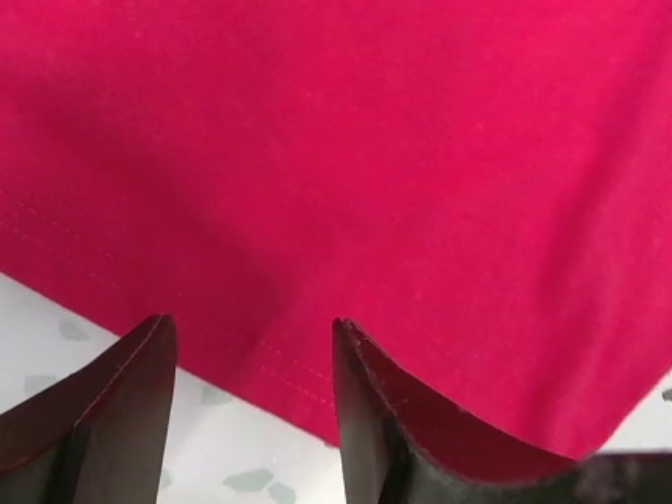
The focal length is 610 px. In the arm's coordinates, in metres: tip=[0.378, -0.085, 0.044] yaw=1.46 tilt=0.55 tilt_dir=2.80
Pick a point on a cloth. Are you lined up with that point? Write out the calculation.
Cloth: at (440, 97)
Where the gripper would land: (242, 284)
Gap right in the image ≈ 0.056 m
Gap up in the image ≈ 0.052 m
Image right, in the arm's axes = (cos(yaw), sin(yaw)) = (cos(1.46), sin(1.46)) = (0.111, 0.994)
Image up, in the arm's axes = (-sin(yaw), cos(yaw)) = (-0.994, 0.111)
Move = gap right · image right + gap up · image up = 0.056 · (0.111, 0.994) + 0.052 · (-0.994, 0.111) = (-0.045, 0.061) m
Target = tip + move = (0.378, -0.085) + (-0.045, 0.061) = (0.333, -0.024) m
Length of the move = √((-0.045)² + 0.061²) = 0.076 m
Lined up (within 0.02 m)? 0.076 ≥ 0.02, so no
